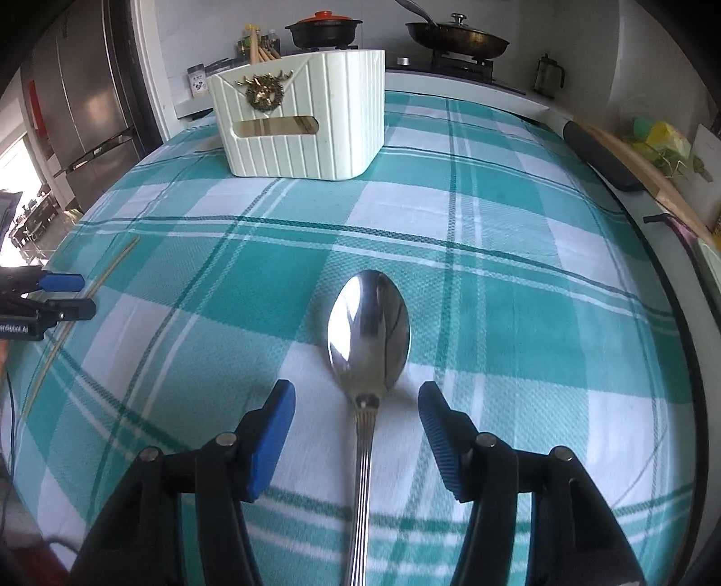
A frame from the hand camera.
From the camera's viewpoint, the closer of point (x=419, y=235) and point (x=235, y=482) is point (x=235, y=482).
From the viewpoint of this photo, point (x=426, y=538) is 88 mm away.
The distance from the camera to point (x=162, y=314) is 160 mm.
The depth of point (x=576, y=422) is 109 mm.
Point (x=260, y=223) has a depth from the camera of 208 mm.
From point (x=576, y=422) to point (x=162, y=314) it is 269 mm.
